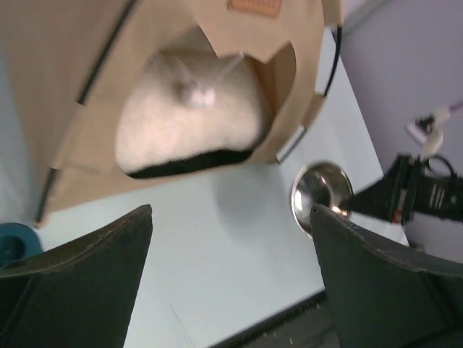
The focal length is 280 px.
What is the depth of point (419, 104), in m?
0.788
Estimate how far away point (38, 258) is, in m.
0.079
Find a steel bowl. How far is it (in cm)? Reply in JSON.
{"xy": [322, 183], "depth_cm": 44.8}
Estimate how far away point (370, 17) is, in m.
0.873
